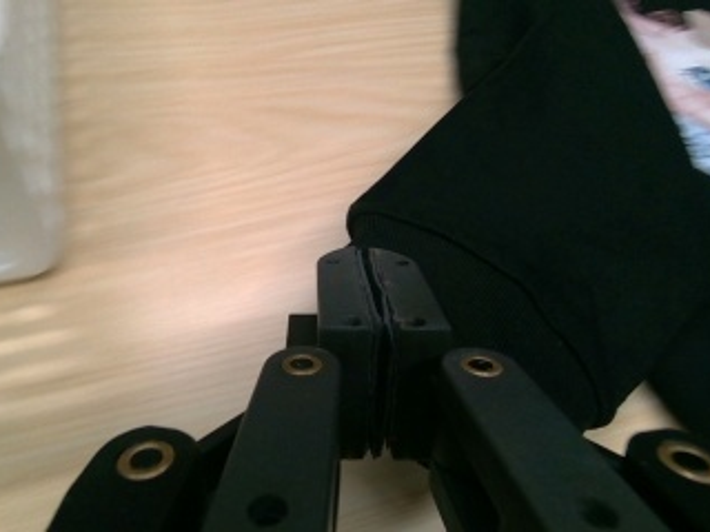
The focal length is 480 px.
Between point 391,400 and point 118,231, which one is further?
point 118,231

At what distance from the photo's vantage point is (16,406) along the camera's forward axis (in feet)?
0.388

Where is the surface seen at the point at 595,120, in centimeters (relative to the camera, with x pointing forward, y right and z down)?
(22.2, 10.7, -6.5)

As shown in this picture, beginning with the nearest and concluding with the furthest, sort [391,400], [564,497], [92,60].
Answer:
1. [564,497]
2. [391,400]
3. [92,60]

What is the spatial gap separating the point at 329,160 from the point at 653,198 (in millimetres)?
132

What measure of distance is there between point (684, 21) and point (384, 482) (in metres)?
0.319

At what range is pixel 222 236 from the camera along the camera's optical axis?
16.0 cm

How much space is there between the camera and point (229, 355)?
0.451ft

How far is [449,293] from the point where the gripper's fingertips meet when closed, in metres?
0.052

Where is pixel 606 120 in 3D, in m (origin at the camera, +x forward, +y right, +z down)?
(0.223, 0.112, -0.065)

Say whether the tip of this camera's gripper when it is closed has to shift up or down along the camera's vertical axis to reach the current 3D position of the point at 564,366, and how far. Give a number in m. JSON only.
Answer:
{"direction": "down", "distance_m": 0.021}

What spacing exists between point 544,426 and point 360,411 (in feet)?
0.106

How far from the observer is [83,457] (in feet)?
0.377

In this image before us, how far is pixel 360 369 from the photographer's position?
0.083 m

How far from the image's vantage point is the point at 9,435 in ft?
0.374

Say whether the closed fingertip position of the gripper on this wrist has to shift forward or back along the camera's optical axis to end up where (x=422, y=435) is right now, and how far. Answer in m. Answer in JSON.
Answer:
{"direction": "back", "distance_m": 0.028}

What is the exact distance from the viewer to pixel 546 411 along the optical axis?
0.065 m

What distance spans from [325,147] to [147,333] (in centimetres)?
10.0

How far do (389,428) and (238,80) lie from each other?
17.3 cm

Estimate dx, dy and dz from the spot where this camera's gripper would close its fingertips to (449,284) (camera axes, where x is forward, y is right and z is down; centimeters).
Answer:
(4.7, 2.9, -0.1)

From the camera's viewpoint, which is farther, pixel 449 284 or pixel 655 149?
pixel 655 149

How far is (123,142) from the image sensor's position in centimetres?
17.5

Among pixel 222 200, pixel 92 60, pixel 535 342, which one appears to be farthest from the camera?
pixel 92 60

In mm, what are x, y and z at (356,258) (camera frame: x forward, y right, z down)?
(114, 0, -2)

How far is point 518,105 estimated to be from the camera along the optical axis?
222 millimetres

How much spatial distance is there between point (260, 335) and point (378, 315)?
64 mm

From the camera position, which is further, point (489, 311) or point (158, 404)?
point (489, 311)
